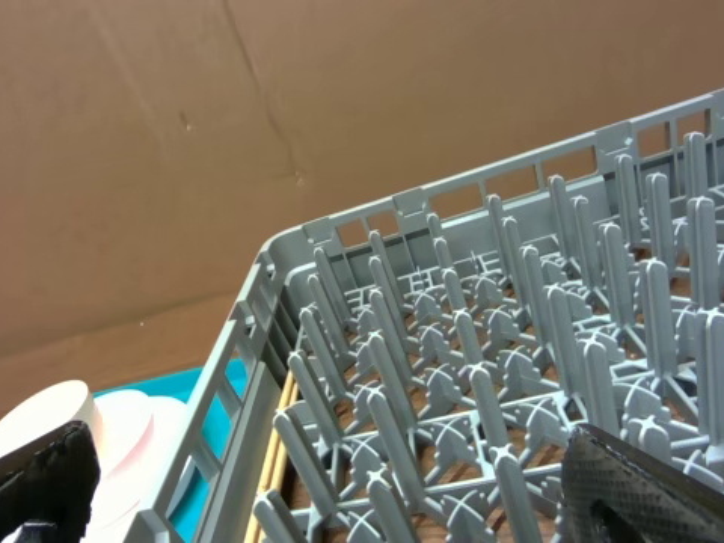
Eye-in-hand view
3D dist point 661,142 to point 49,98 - 66.5cm
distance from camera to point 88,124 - 57.5cm
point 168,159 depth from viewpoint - 58.9cm
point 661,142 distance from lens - 46.0cm
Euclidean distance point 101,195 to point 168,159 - 11.4cm
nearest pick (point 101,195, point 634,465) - point 634,465
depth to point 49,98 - 56.3cm
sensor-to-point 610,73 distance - 51.5cm
